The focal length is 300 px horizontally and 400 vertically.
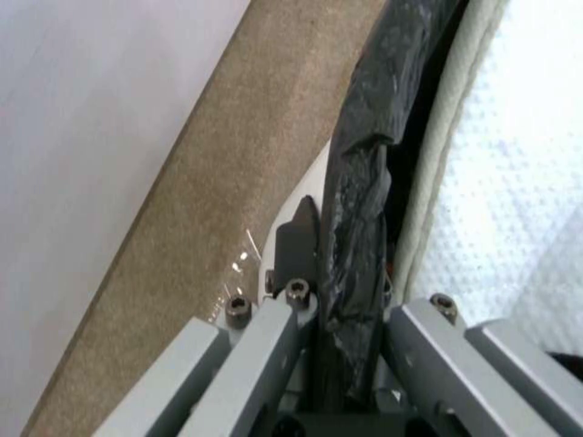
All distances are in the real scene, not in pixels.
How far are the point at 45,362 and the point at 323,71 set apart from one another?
517 millimetres

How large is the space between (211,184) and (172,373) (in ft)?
1.336

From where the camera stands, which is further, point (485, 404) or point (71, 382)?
point (71, 382)

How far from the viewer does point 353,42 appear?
0.573 meters

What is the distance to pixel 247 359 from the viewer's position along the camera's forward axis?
7.3 centimetres

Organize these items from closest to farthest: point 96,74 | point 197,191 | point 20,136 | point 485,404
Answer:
point 485,404
point 20,136
point 96,74
point 197,191

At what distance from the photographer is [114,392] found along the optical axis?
35.7 centimetres

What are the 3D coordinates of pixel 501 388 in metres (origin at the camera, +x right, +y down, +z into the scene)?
(0.045, 0.028, 0.063)

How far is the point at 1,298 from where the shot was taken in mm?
275

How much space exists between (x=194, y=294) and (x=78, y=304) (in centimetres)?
13.6

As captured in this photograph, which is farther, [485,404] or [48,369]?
[48,369]

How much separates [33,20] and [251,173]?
0.916ft

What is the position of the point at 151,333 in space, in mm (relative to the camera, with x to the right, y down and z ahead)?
(-181, 114, 381)

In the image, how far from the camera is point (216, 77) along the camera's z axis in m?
0.536

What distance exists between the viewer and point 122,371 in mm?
366

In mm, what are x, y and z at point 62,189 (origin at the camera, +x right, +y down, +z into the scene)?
(-240, -21, 308)

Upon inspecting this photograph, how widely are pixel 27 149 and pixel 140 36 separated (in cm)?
16.1

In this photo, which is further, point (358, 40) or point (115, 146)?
point (358, 40)

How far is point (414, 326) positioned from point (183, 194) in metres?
0.423

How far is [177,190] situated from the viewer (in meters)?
0.454

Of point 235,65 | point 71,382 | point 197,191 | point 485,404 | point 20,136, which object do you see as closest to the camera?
point 485,404

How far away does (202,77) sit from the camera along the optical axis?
19.64 inches

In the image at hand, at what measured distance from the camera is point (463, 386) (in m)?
0.066
